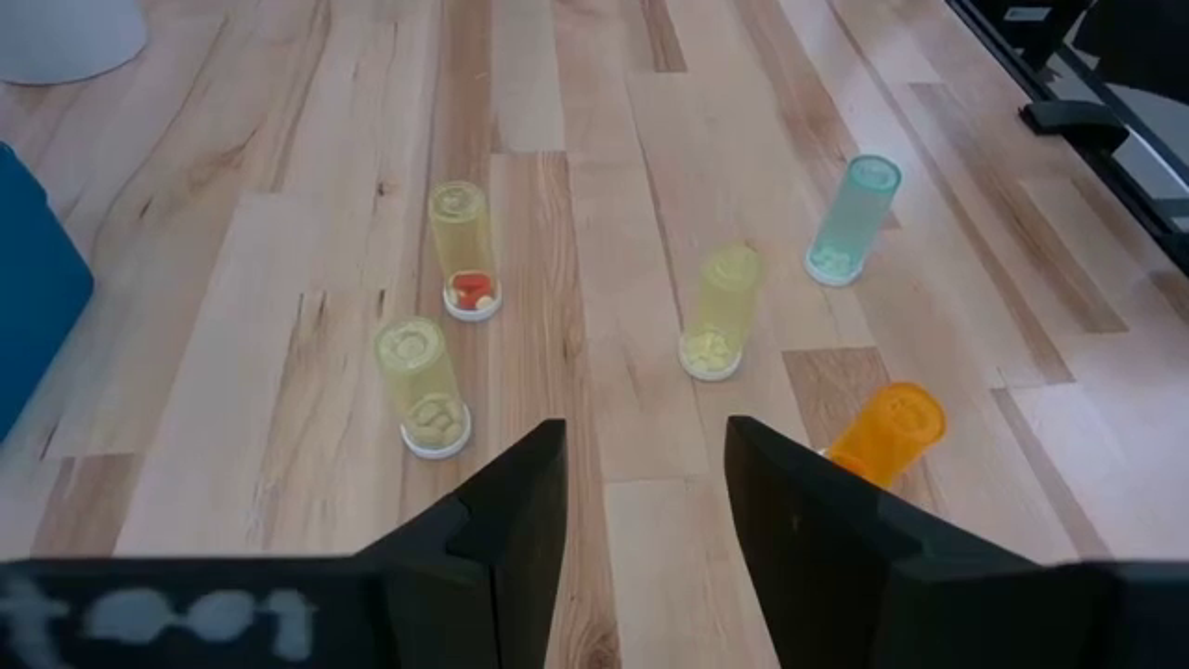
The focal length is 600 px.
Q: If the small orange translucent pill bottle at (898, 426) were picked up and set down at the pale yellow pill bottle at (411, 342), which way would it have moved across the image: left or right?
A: Left
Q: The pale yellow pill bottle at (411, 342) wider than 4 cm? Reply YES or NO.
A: NO
